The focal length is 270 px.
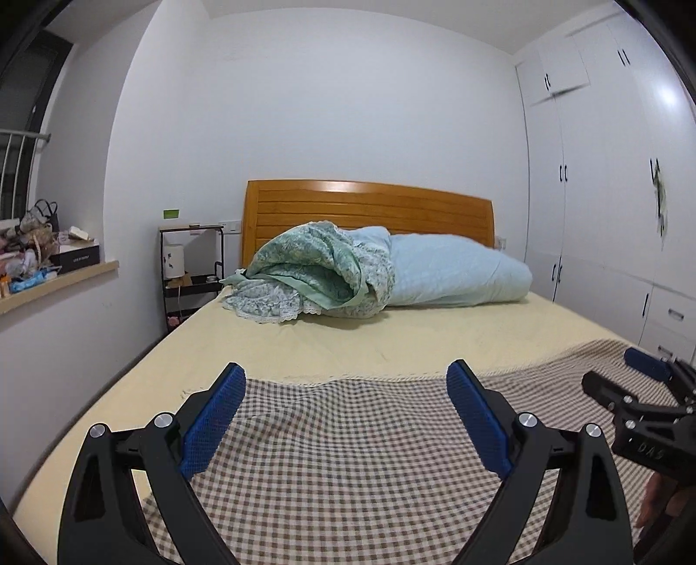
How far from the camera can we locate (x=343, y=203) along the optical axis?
61.64 inches

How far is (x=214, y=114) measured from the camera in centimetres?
133.6

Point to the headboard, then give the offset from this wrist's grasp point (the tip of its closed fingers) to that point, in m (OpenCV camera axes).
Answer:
(370,187), offset (0.156, -0.679, 1.449)

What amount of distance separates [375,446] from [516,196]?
2204 mm

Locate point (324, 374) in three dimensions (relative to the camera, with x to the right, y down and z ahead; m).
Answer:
(-0.045, 0.178, 0.552)

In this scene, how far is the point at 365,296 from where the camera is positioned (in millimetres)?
837

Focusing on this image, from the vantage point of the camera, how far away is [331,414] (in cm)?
40.8

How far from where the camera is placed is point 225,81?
4.197ft

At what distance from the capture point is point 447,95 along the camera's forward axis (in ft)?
4.93

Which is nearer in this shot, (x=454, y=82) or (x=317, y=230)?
(x=317, y=230)

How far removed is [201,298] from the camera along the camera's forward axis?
1427 mm

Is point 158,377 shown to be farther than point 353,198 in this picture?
No

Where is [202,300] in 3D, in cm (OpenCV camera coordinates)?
(-84.4, 5.6, 143.4)

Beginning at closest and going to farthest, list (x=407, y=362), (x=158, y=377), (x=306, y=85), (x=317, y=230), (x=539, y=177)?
(x=158, y=377) < (x=407, y=362) < (x=317, y=230) < (x=306, y=85) < (x=539, y=177)

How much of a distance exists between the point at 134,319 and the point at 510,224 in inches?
104.20

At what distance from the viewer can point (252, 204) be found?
149.6 cm

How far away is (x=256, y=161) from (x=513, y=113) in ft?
6.94

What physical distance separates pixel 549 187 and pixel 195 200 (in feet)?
8.44
